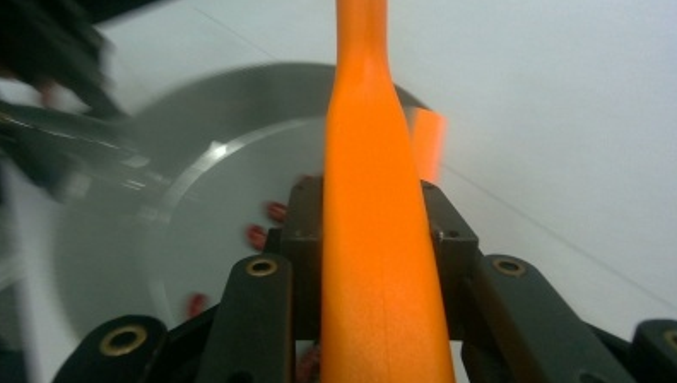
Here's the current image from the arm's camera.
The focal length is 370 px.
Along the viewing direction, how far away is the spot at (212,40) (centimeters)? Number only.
31.4
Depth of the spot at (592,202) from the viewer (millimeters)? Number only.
165
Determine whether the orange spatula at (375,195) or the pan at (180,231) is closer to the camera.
orange spatula
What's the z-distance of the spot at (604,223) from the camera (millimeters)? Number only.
158
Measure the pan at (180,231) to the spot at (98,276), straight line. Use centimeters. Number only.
4.0
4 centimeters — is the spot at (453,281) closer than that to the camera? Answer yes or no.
No.
